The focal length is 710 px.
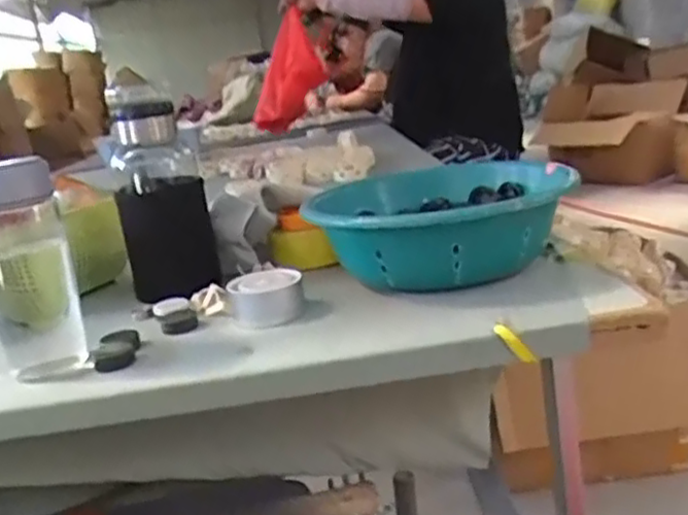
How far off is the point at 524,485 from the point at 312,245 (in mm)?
853

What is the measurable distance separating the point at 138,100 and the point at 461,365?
419 mm

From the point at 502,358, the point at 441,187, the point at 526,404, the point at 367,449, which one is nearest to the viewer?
the point at 502,358

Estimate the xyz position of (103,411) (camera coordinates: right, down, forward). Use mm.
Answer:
(-186, 119, 545)

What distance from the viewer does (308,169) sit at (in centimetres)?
159.1

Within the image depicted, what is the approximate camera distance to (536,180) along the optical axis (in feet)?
2.48

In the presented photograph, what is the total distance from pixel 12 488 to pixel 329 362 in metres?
0.38

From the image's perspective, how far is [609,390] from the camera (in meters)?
1.73

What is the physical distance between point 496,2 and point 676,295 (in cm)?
112.1

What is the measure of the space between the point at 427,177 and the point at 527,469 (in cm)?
78.3

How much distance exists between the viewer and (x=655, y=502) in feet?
4.64

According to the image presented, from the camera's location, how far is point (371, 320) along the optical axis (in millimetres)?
613

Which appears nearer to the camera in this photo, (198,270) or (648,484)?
(198,270)

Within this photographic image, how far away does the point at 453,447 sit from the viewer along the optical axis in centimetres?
70.7

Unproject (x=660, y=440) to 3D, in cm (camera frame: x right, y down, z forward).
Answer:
(62.6, 36.1, 139.8)

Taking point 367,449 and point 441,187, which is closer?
point 367,449

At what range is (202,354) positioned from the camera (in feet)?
1.91

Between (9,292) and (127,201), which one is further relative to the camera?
(127,201)

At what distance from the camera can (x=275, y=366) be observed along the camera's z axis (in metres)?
0.54

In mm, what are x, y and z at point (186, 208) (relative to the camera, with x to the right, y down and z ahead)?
(-167, -52, 753)

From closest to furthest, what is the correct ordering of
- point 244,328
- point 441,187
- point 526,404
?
point 244,328 → point 441,187 → point 526,404

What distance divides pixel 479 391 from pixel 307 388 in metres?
0.18

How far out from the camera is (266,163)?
5.590ft
